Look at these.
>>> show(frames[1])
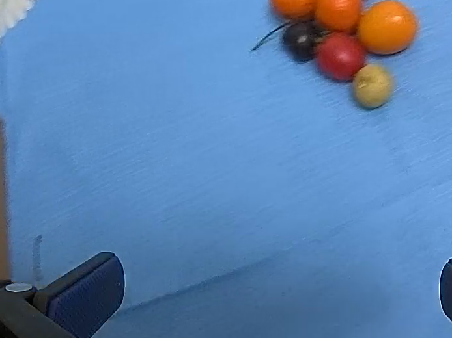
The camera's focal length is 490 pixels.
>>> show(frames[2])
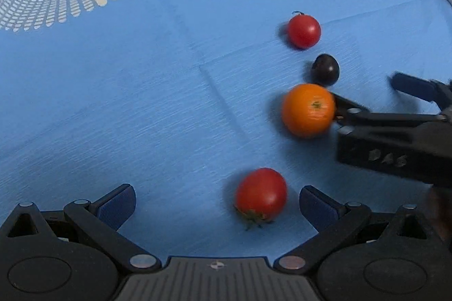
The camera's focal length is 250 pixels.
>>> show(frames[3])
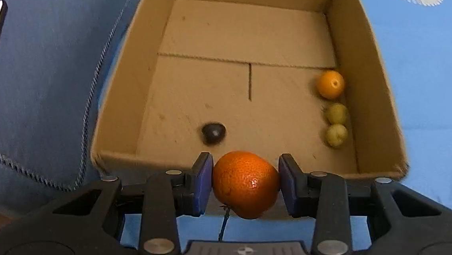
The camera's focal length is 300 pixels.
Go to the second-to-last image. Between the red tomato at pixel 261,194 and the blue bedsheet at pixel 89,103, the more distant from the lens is the blue bedsheet.
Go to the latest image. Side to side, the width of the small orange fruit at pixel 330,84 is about 4.0 cm.
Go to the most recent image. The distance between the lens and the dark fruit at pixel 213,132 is 33.1 cm.
